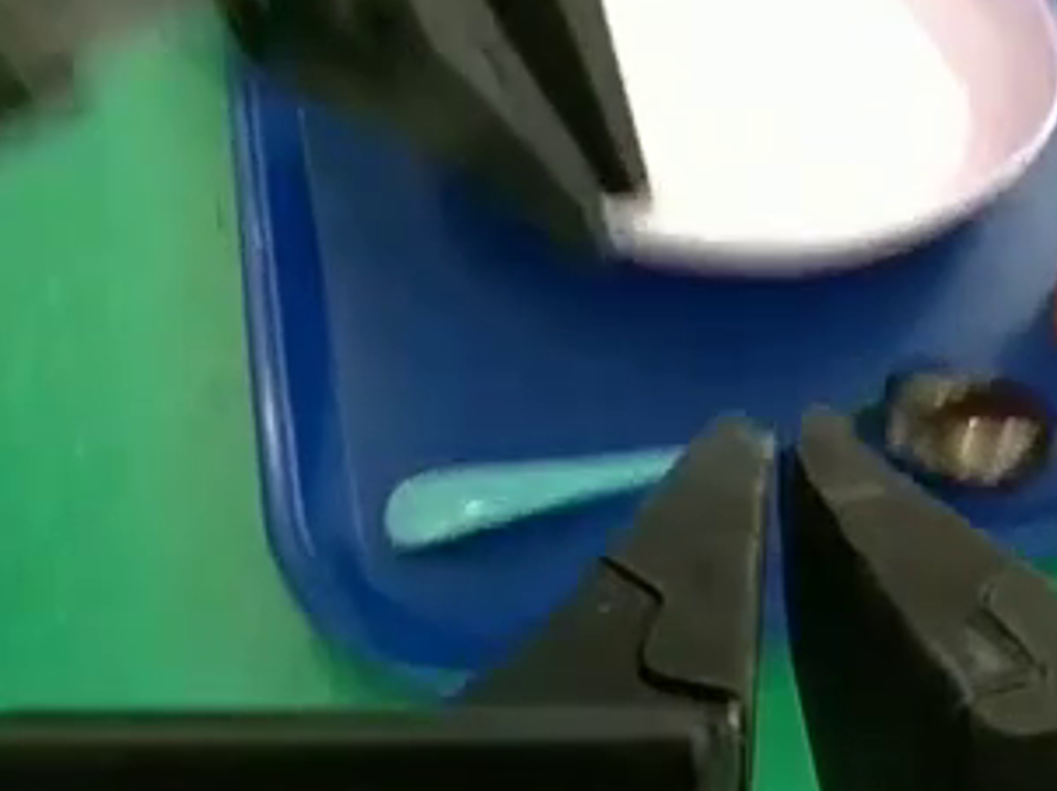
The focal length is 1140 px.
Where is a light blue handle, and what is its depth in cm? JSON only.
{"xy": [453, 502], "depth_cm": 31.9}
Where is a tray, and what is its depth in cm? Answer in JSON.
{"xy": [460, 344], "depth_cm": 36.0}
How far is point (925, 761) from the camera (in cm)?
6.3
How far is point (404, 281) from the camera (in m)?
0.376
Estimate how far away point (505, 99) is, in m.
0.215
